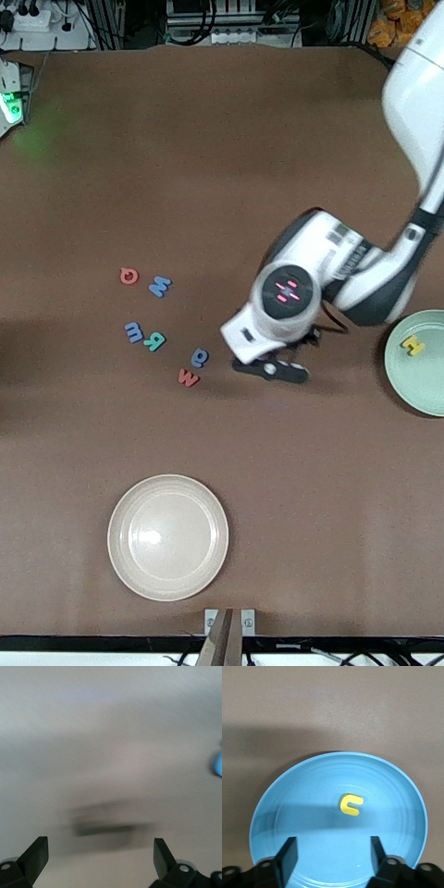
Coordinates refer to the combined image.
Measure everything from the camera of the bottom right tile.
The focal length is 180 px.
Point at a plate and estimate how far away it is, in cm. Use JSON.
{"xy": [289, 804], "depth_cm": 19.7}
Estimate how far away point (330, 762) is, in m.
0.19
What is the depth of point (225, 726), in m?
0.18
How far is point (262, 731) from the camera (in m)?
0.18
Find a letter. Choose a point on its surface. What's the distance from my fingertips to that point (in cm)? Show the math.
Where the fingertips would meet: at (333, 842), depth ≈ 16.4 cm
Letter: at (344, 804), depth ≈ 19.9 cm
Ahead = object depth - fingertip depth = 19.9 - 16.4 = 3.5 cm
Right of the fingertips ≈ 0.9 cm
Down from the fingertips ≈ -3.1 cm
Total distance = sqrt(ahead^2 + right^2 + down^2) = sqrt(3.5^2 + 0.9^2 + (-3.1)^2) = 4.8 cm
